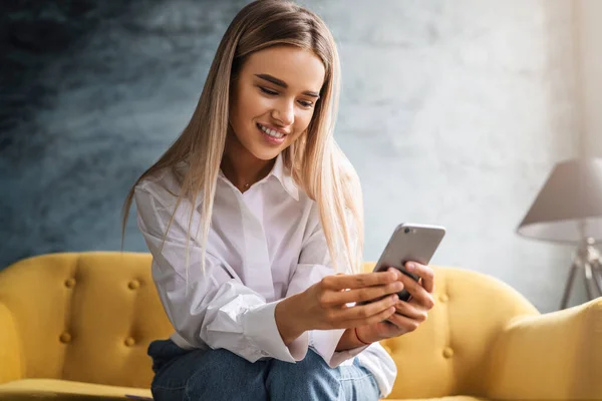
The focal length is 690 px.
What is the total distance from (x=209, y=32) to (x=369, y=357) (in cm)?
146

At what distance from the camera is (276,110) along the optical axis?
1323mm

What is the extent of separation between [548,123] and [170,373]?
2.02 m

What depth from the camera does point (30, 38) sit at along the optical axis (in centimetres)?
230

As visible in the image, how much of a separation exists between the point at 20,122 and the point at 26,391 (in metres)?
1.01

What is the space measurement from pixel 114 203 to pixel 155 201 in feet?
3.18

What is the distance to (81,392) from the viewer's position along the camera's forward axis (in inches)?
64.3

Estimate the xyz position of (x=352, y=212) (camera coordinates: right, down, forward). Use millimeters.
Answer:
(107, 24, 1440)

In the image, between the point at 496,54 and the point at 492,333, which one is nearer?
the point at 492,333

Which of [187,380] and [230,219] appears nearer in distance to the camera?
[187,380]

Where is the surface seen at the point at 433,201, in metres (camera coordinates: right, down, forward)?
(0.49, 0.00, 2.54)

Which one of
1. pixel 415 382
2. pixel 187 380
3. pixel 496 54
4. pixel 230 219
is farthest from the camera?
pixel 496 54

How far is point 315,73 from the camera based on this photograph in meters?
1.33

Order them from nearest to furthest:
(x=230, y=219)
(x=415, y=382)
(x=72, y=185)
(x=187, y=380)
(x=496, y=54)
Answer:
(x=187, y=380) → (x=230, y=219) → (x=415, y=382) → (x=72, y=185) → (x=496, y=54)

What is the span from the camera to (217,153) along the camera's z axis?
132 centimetres

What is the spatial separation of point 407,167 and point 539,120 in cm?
61

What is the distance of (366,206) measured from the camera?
96.9 inches

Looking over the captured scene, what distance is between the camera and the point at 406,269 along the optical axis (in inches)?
42.7

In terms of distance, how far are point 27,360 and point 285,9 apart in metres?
1.22

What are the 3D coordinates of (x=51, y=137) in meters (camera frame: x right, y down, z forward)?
(-0.82, -0.21, 2.28)

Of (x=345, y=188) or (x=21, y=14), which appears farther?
(x=21, y=14)

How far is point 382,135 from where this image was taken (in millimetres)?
2518

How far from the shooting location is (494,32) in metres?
2.72
